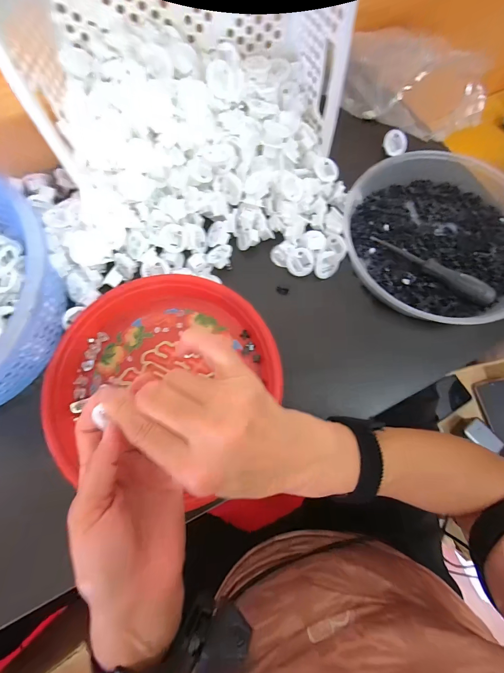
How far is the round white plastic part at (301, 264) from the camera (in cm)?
36.3
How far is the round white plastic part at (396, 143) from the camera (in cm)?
41.2
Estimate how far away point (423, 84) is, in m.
0.383
